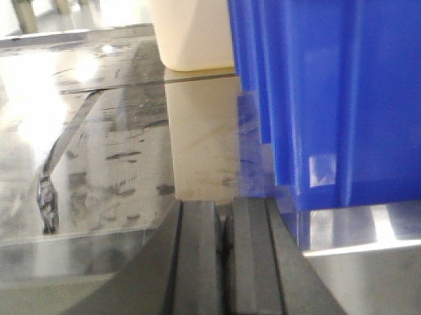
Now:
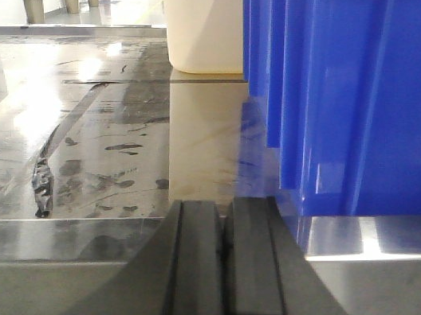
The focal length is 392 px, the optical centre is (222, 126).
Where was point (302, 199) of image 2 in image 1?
[298, 194]
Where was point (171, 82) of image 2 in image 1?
[165, 82]
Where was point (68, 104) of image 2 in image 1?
[66, 116]
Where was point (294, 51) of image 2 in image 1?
[276, 53]
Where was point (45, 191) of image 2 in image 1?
[49, 208]
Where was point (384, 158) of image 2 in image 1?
[373, 149]
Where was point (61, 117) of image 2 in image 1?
[60, 130]
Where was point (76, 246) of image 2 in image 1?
[82, 260]
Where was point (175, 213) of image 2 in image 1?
on the gripper
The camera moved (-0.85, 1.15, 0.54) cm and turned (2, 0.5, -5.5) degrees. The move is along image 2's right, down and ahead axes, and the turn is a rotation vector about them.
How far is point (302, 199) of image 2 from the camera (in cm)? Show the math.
Same point in image 1: (298, 194)
Lens distortion: small
Corrected for the turn = (298, 194) rotated by (-2, -0.5, 5.5) degrees = (287, 215)
Parallax in y = 215 - 199 = 16 px
Pixels from centre = 215 - 126 = 89 px
Depth = (focal length * move down - pixels from centre * move ahead) / parallax = (392 * 1.15 - 89 * 0.54) / 16 = (450.8 - 48.06) / 16 = 402.74 / 16 = 25.2 cm
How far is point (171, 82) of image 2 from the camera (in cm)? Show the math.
Same point in image 1: (165, 82)
Lens distortion: small
Corrected for the turn = (165, 82) rotated by (-2, -0.5, 5.5) degrees = (166, 90)
Parallax in y = 90 - 82 = 8 px, too small to triangulate
Estimated depth: about 55.2 cm
